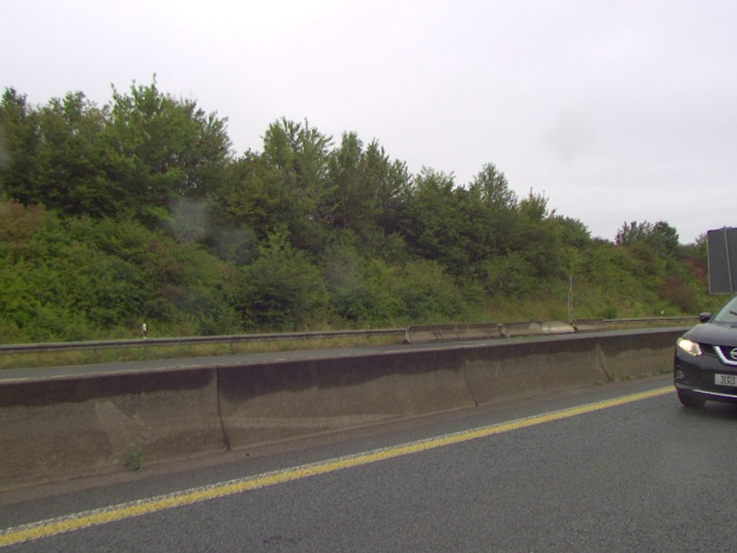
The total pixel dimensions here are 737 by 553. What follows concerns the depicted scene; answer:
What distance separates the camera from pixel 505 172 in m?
55.8

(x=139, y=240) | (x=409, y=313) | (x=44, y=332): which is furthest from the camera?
(x=409, y=313)

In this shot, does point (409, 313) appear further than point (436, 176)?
No

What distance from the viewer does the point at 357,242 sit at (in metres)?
45.5

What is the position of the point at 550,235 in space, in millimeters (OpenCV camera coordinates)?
(17147, -3768, 62265)

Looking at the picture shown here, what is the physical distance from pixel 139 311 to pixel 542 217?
4272 centimetres

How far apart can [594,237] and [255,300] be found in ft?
169

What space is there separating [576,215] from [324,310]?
49791mm

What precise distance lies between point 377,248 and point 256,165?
10323 mm

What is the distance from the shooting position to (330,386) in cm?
725

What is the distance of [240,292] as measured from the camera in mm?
32379

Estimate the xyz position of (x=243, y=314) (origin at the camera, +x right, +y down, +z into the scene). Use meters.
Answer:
(-6.51, 1.91, 32.93)

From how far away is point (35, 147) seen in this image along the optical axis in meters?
31.2

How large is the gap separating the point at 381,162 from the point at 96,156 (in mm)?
24349

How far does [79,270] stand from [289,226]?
15.1 meters

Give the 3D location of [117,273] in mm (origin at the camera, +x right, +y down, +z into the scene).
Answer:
(-11544, -157, 28835)

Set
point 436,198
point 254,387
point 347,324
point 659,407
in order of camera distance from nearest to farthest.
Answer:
point 254,387, point 659,407, point 347,324, point 436,198

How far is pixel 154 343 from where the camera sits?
24563mm

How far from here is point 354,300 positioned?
38.7 meters

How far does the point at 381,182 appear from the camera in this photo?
49076 mm

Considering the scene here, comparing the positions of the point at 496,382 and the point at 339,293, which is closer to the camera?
the point at 496,382

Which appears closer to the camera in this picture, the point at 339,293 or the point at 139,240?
the point at 139,240

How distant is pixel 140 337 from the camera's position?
1043 inches
